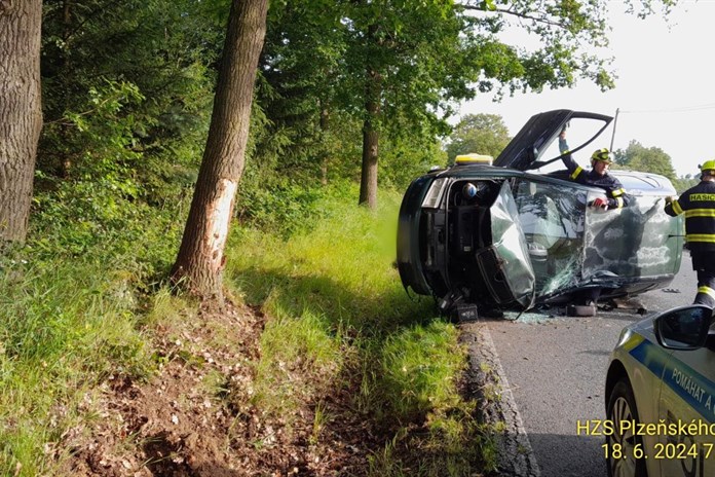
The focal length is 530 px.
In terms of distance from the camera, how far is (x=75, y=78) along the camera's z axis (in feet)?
23.4

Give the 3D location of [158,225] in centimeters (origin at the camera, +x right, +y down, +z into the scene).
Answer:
(-284, -18, 759)

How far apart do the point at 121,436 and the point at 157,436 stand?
0.23m

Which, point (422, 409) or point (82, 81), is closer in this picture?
point (422, 409)

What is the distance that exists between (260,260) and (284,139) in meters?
5.08

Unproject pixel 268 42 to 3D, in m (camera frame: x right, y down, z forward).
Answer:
(-2.17, -4.78, 12.99)

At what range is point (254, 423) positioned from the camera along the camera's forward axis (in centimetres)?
423

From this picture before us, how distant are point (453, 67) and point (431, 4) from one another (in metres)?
7.01

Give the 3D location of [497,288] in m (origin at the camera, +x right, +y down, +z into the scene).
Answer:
(1.57, 0.56, 5.95)

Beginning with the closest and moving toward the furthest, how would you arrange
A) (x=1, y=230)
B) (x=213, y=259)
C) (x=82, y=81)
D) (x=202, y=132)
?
1. (x=1, y=230)
2. (x=213, y=259)
3. (x=82, y=81)
4. (x=202, y=132)

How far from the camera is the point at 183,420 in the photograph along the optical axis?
3.89 meters

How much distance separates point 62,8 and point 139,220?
296 centimetres

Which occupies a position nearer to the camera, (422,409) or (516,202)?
(422,409)

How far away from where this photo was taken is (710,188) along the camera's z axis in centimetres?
605

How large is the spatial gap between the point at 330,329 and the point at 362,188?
10231 mm

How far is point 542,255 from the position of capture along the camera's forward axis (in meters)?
6.36

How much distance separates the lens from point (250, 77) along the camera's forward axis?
5.65m

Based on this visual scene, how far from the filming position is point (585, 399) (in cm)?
441

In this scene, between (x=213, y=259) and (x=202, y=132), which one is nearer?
(x=213, y=259)

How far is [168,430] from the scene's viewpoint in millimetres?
3719

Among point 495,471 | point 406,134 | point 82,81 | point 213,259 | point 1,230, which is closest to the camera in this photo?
point 495,471

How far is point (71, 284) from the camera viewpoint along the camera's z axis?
14.5ft

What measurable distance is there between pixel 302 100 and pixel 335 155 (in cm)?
423
